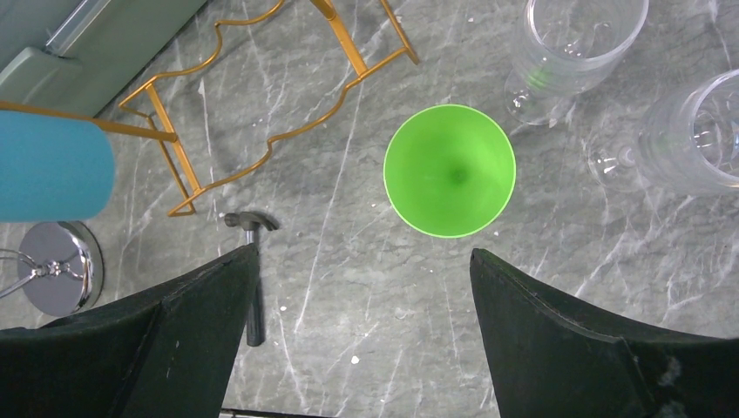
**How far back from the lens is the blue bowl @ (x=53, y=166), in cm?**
26.0 centimetres from the camera.

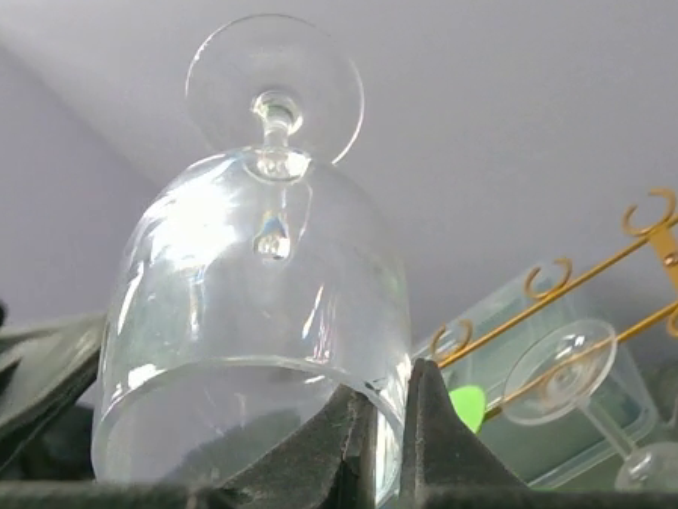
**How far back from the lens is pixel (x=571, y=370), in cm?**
31.3 centimetres from the camera.

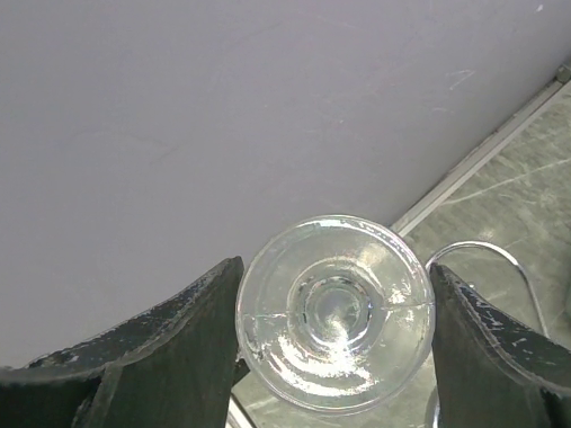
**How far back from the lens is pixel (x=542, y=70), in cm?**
57.7 centimetres from the camera.

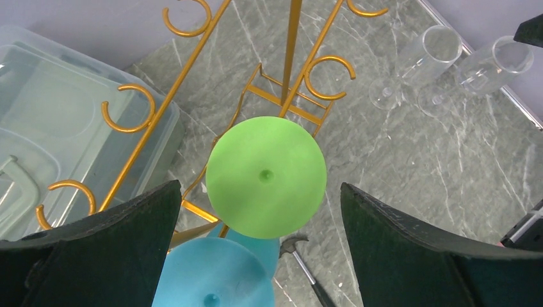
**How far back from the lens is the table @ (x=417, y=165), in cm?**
53.4 centimetres from the camera.

